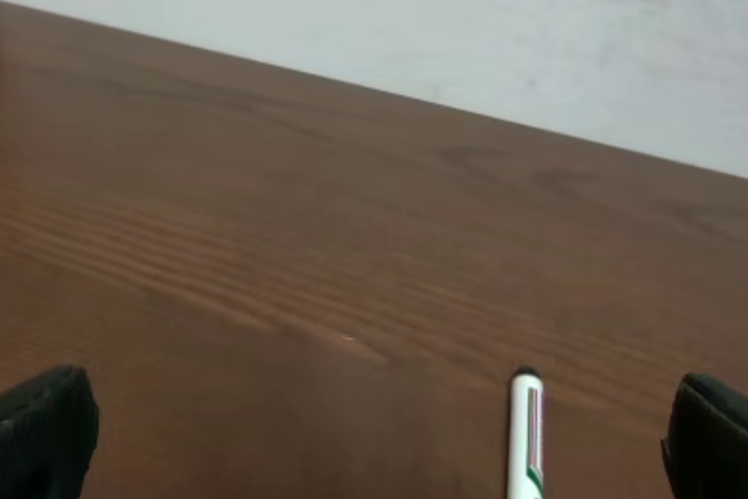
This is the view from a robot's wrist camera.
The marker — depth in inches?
10.2 inches
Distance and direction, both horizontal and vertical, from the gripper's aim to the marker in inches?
2.5 inches to the right; 6.1 inches down
